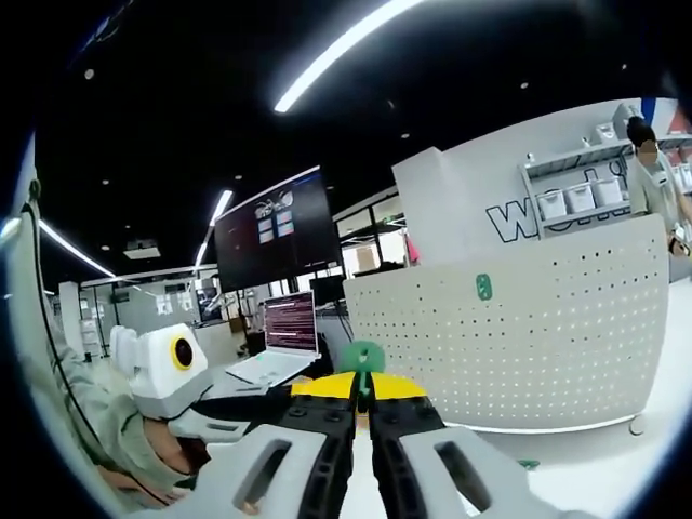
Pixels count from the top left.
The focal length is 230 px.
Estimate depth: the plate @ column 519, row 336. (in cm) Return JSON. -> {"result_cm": 29.6}
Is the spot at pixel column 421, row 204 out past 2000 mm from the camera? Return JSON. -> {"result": true}
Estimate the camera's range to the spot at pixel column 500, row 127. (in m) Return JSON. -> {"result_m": 2.127}
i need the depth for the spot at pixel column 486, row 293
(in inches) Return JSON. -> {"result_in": 13.2}
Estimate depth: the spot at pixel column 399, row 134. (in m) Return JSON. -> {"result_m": 2.397}
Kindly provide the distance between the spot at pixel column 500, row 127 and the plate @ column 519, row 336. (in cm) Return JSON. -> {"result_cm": 306.7}
